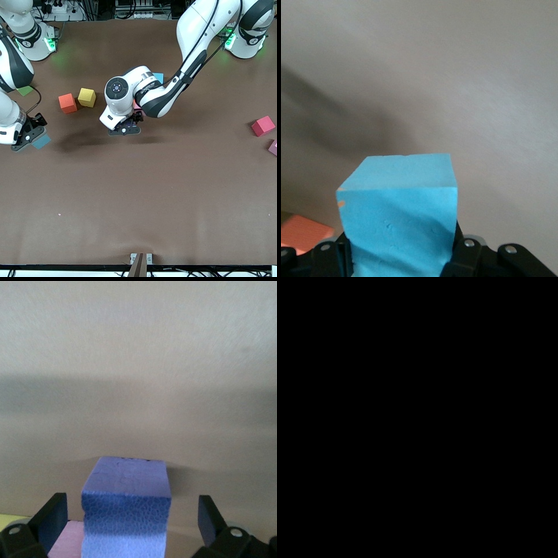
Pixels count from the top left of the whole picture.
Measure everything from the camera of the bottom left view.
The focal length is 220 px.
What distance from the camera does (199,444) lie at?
19.4 cm

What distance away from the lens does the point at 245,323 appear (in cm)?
16.9

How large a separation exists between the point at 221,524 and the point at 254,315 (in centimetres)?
15.2

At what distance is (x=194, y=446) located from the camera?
0.640 feet

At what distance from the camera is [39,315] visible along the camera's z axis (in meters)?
0.176

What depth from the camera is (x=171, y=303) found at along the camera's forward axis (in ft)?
0.554

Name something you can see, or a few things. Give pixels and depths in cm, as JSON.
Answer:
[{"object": "purple block", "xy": [126, 502], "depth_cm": 14.5}]

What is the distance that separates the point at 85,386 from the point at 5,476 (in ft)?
0.382

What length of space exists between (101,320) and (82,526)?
0.605ft

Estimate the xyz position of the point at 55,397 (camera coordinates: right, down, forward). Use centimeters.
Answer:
(-6.9, -1.9, 19.1)

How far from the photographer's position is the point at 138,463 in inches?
7.58

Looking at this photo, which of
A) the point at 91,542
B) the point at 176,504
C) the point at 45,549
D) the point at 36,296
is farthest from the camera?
the point at 176,504

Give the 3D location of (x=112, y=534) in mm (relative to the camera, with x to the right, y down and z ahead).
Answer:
(-17, 78, 151)

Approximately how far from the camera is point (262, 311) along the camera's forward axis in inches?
6.56

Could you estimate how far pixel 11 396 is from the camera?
0.632 feet

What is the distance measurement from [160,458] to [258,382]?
0.345ft

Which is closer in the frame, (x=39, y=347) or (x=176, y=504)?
(x=39, y=347)

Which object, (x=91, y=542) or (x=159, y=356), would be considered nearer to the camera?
(x=91, y=542)
